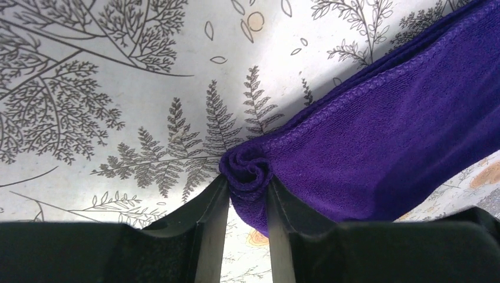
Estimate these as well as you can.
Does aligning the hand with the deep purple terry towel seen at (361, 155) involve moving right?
yes
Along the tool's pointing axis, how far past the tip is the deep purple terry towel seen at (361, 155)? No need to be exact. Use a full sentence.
The deep purple terry towel seen at (361, 155) lies ahead of the gripper tips, along the gripper axis, by 2 cm.
